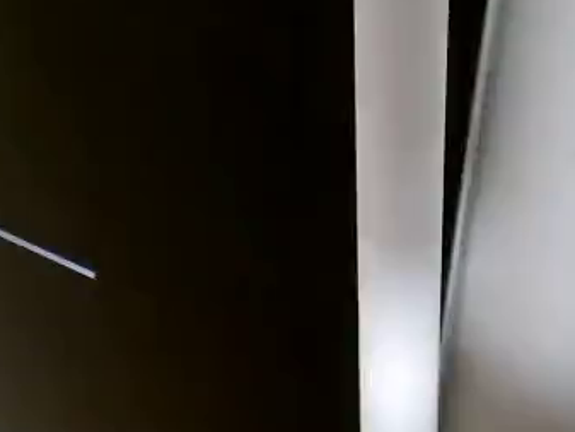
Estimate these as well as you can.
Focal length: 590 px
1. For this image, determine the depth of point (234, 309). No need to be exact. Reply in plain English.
The distance from the camera to point (234, 309) comes out to 153 millimeters.
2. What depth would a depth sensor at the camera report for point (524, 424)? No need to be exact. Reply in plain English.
The z-distance from the camera to point (524, 424) is 128 millimeters.
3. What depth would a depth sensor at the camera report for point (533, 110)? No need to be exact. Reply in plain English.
The estimated depth of point (533, 110) from the camera is 113 millimeters.
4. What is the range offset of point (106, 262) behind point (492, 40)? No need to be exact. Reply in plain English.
From the camera, point (106, 262) is more distant than point (492, 40) by 72 millimeters.
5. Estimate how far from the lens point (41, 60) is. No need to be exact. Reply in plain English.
The distance from the camera to point (41, 60) is 180 millimeters.
